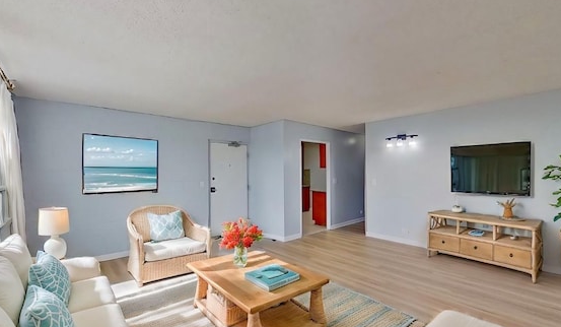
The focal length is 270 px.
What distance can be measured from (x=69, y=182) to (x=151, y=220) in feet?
4.48

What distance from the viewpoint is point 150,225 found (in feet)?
12.1

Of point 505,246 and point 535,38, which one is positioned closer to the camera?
point 535,38

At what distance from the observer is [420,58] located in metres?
2.37

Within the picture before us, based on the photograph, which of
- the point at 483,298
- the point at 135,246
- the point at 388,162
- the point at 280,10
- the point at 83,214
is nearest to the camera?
the point at 280,10

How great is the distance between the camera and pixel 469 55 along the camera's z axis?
2.29 m

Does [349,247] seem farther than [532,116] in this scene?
Yes

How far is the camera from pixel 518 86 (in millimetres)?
3152

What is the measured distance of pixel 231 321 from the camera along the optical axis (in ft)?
7.22

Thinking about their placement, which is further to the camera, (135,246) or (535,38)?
(135,246)

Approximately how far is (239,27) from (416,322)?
279 centimetres

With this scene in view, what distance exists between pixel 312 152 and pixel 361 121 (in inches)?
91.2

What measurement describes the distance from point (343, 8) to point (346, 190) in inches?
207

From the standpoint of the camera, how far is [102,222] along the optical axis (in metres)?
4.12

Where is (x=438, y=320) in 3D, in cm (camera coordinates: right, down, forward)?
(99, 98, 163)

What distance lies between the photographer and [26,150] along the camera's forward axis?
3.62m

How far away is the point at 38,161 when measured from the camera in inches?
145

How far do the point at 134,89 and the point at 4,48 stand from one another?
115 centimetres

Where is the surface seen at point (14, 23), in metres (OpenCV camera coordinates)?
(-1.78, -0.93, 1.87)

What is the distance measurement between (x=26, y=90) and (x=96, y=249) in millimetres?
2288

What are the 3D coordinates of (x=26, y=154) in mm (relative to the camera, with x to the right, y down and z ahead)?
(-3325, -111, 3624)

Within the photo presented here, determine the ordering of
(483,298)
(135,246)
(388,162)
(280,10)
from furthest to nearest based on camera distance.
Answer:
(388,162) > (135,246) > (483,298) > (280,10)

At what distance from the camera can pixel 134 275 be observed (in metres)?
3.32
